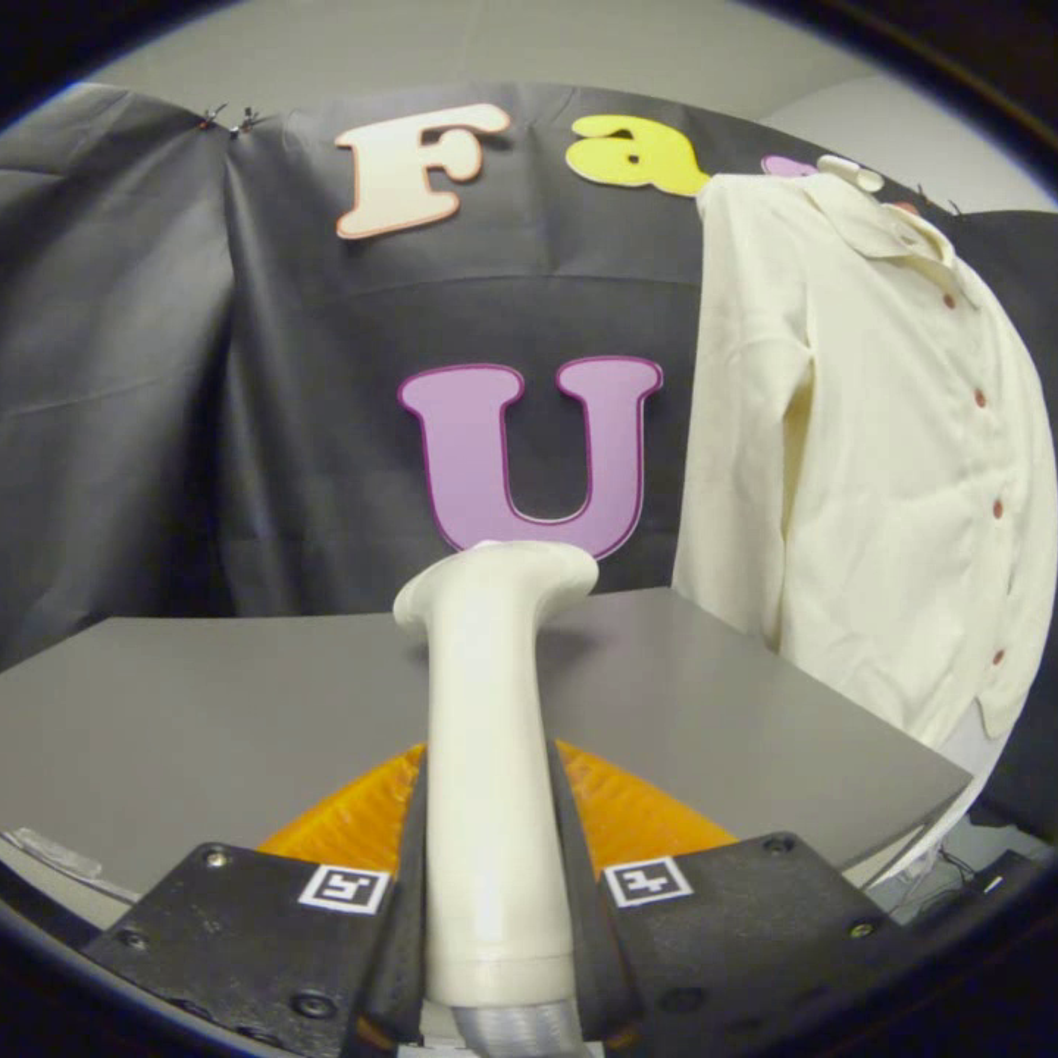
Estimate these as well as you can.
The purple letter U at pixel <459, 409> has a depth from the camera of 579 mm.
